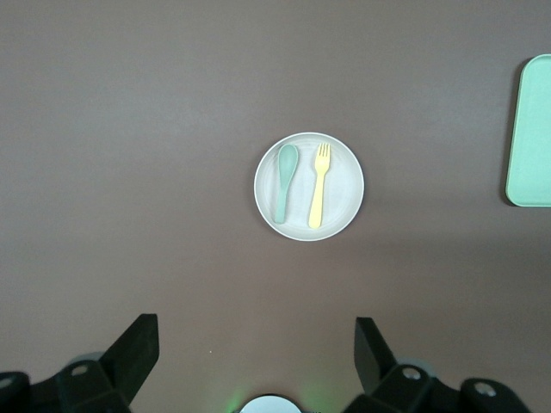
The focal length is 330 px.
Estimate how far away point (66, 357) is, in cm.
70.7
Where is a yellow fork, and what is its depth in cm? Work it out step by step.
Pixel: (318, 183)
Edge pixels: (315, 228), (324, 143)
Span in the image = sqrt((324 - 315)^2 + (228 - 143)^2) = 85 px
Actual span ≈ 15.9 cm
Depth = focal length * actual span / span in the image = 330 * 15.9 / 85 = 61.7 cm
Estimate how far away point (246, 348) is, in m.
0.691
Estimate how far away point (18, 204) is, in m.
0.654
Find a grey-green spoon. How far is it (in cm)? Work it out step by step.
Pixel: (283, 180)
Edge pixels: (285, 214), (289, 143)
Span in the image = sqrt((289 - 285)^2 + (214 - 143)^2) = 71 px
Actual span ≈ 13.2 cm
Depth = focal length * actual span / span in the image = 330 * 13.2 / 71 = 61.4 cm
